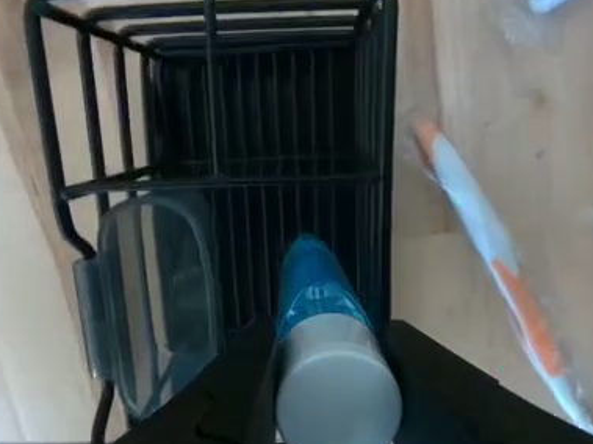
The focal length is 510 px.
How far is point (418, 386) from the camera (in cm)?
7.9
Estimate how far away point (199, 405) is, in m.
0.068
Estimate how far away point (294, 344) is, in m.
0.089
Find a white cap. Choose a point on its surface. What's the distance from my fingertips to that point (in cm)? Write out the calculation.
Where the fingertips would meet: pixel (329, 341), depth ≈ 11.0 cm
White cap: pixel (338, 393), depth ≈ 8.1 cm
Forward = object depth − fingertip depth = 8.1 − 11.0 = -2.9 cm
Right of the fingertips ≈ -0.1 cm
Down from the fingertips ≈ 0.3 cm
Distance = √(forward² + right² + down²) = √((-2.9)² + (-0.1)² + 0.3²) = 2.9 cm
